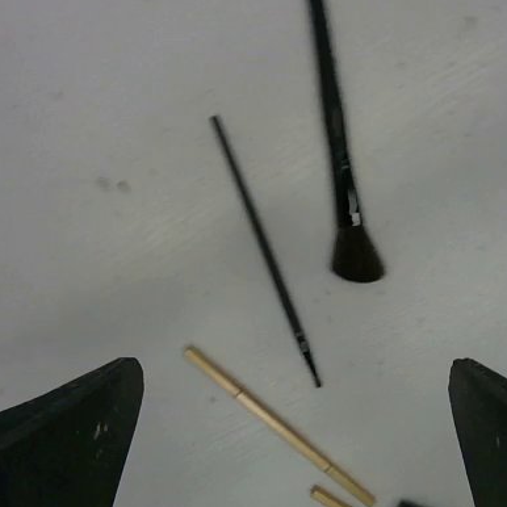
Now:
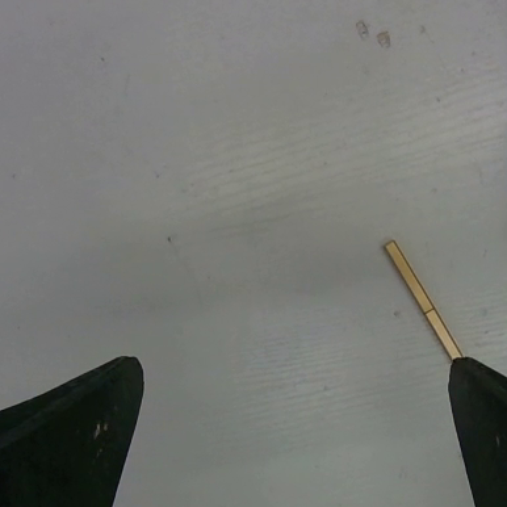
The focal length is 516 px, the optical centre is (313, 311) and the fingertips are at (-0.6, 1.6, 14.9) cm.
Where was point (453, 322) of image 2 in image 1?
[260, 393]
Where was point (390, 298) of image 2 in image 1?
[204, 389]
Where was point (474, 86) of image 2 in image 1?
[209, 204]
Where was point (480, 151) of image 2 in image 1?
[230, 252]
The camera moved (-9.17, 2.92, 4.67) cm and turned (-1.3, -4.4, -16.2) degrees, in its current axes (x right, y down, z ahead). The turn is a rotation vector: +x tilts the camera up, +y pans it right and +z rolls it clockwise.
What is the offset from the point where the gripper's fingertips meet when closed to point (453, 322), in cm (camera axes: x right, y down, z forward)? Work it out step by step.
Same point in image 1: (260, 393)
Lens distortion: small
With the camera's turn undone = (260, 393) rotated by (1.3, 4.4, 16.2) degrees = (280, 368)
Shift in x = 280 - 453 = -173 px
Pixels from centre = 280 - 313 = -33 px
Depth = (focal length * move right - pixels from centre * move ahead) / shift = (516 * (-9.17) - (-33) * 4.67) / (-173) = (-4731.72 - (-154.11)) / (-173) = -4577.61 / (-173) = 26.5 cm
Right of the camera = (x - centre x) * depth / focal length = (453 - 313) * 26.5 / 516 = 7.2 cm
Down from the camera = (y - centre y) * depth / focal length = (322 - 311) * 26.5 / 516 = 0.6 cm
From the fingertips = (right, down, depth) - fingertips = (7.2, 0.6, 26.5) - (-0.6, 1.6, 14.9) = (7.8, -1.0, 11.6) cm
Is that point where the fingertips would close? no
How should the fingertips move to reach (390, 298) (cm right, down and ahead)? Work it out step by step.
Same point in image 1: (204, 389)
Lens distortion: small
With the camera's turn undone = (204, 389) rotated by (1.3, 4.4, 16.2) degrees = (229, 349)
Shift in x = 229 - 390 = -161 px
Pixels from centre = 229 - 313 = -84 px
Depth = (focal length * move right - pixels from centre * move ahead) / shift = (516 * (-9.17) - (-84) * 4.67) / (-161) = (-4731.72 - (-392.28)) / (-161) = -4339.44 / (-161) = 27.0 cm
Right of the camera = (x - centre x) * depth / focal length = (390 - 313) * 27.0 / 516 = 4.0 cm
Down from the camera = (y - centre y) * depth / focal length = (298 - 311) * 27.0 / 516 = -0.7 cm
From the fingertips = (right, down, depth) - fingertips = (4.0, -0.7, 27.0) - (-0.6, 1.6, 14.9) = (4.6, -2.3, 12.1) cm
Is that point where the fingertips would close? no
